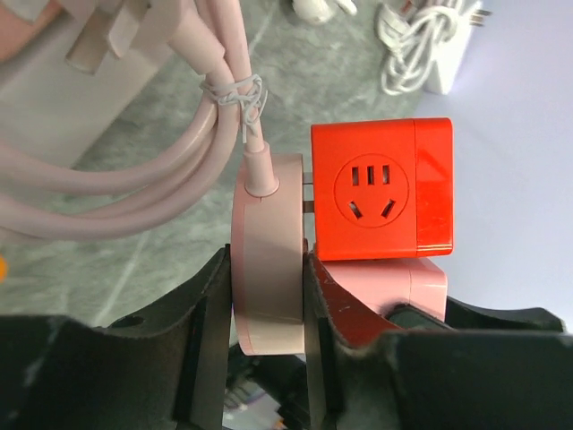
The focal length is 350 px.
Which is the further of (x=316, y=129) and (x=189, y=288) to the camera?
(x=316, y=129)

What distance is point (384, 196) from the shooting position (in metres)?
0.145

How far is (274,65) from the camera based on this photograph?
28.0 centimetres

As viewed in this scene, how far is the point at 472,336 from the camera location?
0.112ft

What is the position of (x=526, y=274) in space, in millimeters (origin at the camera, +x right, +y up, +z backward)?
(378, -89, -542)

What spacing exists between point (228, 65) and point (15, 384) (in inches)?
3.67

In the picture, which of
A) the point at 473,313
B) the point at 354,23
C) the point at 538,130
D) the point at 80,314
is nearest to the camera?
the point at 473,313

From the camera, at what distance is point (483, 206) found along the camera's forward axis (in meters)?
0.567

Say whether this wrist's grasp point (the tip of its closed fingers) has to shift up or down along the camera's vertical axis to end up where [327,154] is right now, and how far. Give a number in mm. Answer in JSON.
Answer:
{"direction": "up", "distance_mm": 43}

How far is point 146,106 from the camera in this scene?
210 mm

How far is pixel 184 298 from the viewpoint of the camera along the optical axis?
3.67 inches

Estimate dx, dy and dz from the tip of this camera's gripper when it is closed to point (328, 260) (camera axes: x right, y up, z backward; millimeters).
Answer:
(25, -2, -9)

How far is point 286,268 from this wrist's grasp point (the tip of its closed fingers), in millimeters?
19

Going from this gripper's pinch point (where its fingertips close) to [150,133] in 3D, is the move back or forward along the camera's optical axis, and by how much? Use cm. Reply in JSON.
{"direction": "forward", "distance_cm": 7.2}

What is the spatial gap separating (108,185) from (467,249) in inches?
23.78

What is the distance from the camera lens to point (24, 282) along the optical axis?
199 millimetres

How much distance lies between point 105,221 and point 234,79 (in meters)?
0.057

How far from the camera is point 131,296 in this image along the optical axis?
0.267m

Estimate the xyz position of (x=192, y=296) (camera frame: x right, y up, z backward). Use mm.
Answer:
(-25, -22, -96)

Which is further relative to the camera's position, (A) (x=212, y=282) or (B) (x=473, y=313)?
(B) (x=473, y=313)

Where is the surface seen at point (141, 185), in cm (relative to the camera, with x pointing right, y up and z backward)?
(-4.7, 1.0, -11.4)

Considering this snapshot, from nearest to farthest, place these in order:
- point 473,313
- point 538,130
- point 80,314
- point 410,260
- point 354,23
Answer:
point 410,260 < point 473,313 < point 80,314 < point 354,23 < point 538,130

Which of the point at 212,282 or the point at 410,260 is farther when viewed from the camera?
the point at 410,260

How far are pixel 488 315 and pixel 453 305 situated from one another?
2.1cm

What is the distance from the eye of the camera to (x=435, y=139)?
14.0 cm

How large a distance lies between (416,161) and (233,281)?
8.7cm

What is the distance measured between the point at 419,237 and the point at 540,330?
0.404ft
